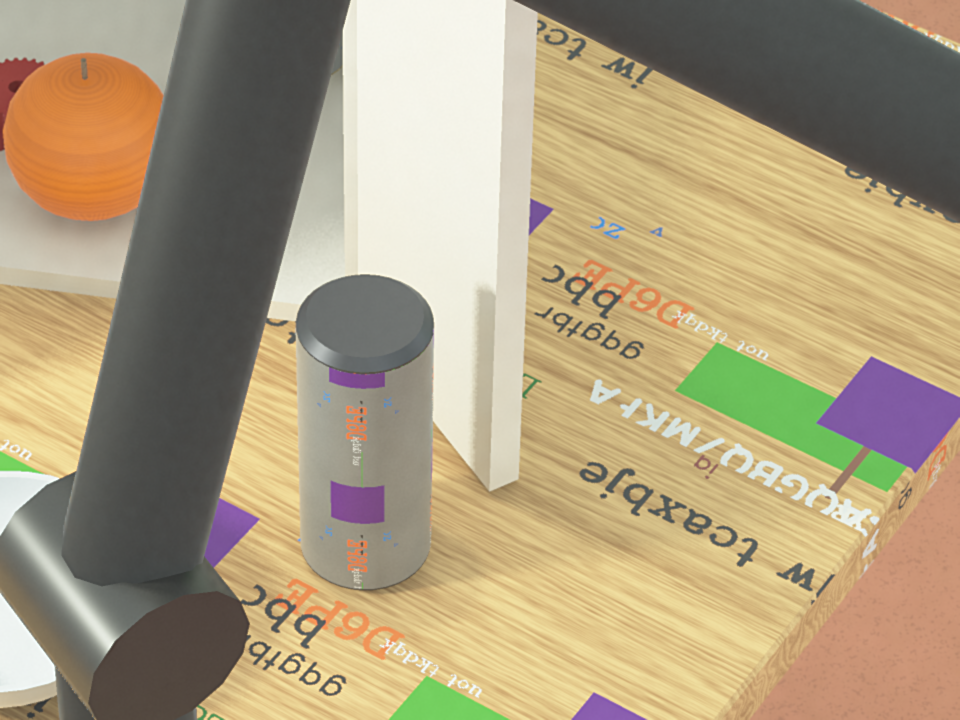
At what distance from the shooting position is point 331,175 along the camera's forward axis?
5.412ft

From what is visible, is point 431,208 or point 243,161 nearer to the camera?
point 243,161

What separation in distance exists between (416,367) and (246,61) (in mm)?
325

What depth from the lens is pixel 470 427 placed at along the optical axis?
1522 mm

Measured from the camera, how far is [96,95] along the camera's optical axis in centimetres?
158.3

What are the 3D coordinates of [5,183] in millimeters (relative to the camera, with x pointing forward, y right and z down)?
(1642, -210, -78)

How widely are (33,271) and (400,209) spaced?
191 millimetres

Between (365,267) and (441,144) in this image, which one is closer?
(441,144)

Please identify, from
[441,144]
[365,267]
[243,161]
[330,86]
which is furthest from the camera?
[330,86]

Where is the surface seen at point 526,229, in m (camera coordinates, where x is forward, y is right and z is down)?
(1.432, 0.018, -0.050)

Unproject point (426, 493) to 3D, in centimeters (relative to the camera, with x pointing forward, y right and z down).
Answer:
(147.2, -2.1, 5.3)

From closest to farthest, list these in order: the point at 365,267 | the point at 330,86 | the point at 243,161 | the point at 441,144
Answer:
1. the point at 243,161
2. the point at 441,144
3. the point at 365,267
4. the point at 330,86

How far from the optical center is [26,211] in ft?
5.346

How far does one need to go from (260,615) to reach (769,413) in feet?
0.786

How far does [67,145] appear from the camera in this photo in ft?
5.175

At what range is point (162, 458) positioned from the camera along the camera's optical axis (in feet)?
3.910

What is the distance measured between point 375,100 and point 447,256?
6.9 centimetres

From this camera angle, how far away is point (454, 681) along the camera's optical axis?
1463 millimetres

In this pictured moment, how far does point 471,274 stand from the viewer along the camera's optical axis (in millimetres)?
1462

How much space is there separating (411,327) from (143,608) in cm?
23.2

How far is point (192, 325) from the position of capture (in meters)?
1.160

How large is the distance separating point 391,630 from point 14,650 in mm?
149

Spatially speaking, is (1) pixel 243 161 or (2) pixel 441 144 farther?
(2) pixel 441 144
